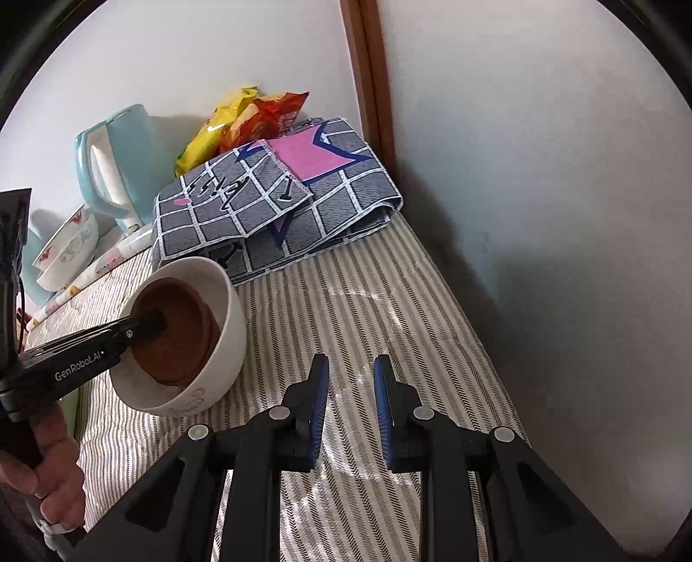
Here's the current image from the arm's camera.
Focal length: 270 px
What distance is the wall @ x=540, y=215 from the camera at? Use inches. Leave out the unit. 8
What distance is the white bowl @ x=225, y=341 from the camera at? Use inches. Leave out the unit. 5
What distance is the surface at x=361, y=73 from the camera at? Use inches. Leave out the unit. 14
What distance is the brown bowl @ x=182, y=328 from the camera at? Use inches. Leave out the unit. 6
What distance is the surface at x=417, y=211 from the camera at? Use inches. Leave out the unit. 20
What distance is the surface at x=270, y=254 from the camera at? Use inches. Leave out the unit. 10
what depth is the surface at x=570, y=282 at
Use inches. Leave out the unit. 7
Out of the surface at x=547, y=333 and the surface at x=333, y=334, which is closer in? surface at x=333, y=334
